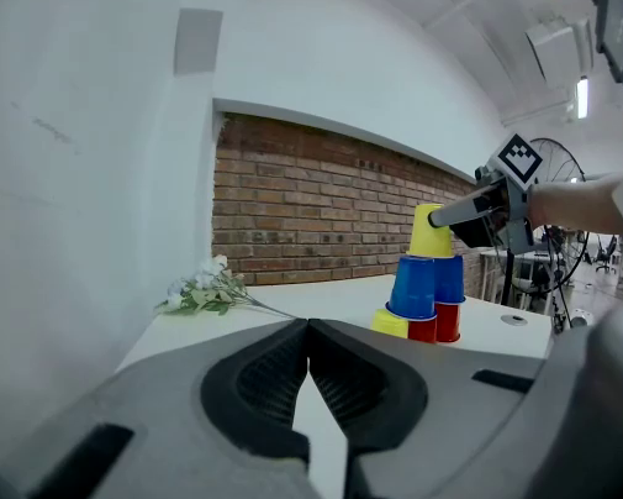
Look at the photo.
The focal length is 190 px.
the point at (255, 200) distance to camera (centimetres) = 74.1
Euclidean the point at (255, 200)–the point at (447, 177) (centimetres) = 151.2
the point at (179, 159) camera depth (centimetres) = 44.3
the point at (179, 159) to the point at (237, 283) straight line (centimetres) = 40.5
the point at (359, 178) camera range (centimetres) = 93.5
